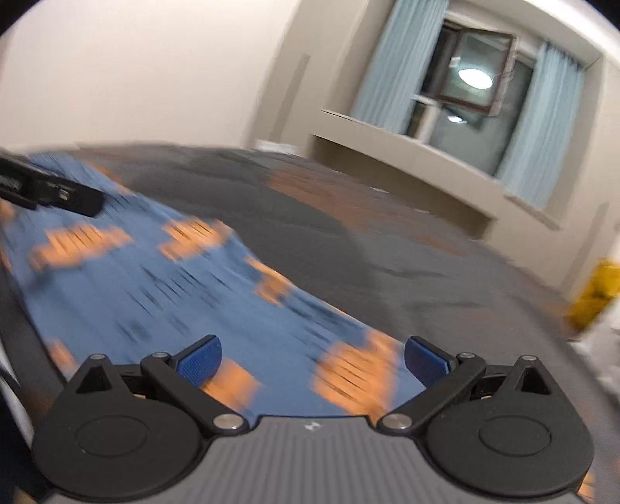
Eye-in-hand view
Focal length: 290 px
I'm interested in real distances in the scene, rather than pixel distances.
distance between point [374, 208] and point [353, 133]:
1127 mm
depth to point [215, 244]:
272 mm
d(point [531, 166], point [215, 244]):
2340 mm
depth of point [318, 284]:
305 mm
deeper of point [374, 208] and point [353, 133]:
point [353, 133]
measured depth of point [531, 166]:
1626 mm
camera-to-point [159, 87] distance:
1173 mm
